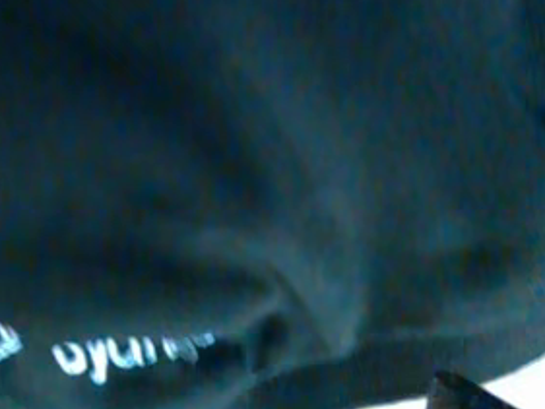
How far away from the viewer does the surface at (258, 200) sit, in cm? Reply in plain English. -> Relative to the camera, the surface at (258, 200) sits at a depth of 11.8 cm.
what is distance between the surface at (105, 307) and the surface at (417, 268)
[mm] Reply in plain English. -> Measured point to point, the surface at (105, 307) and the surface at (417, 268) are 68 mm apart.
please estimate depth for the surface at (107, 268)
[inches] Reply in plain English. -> The surface at (107, 268) has a depth from the camera of 4.2 in.
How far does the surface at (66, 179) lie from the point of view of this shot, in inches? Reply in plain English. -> The surface at (66, 179) is at a depth of 3.9 in.
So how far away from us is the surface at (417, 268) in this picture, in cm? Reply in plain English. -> From the lens, the surface at (417, 268) is about 14.0 cm away.
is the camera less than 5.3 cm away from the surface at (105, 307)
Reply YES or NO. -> NO
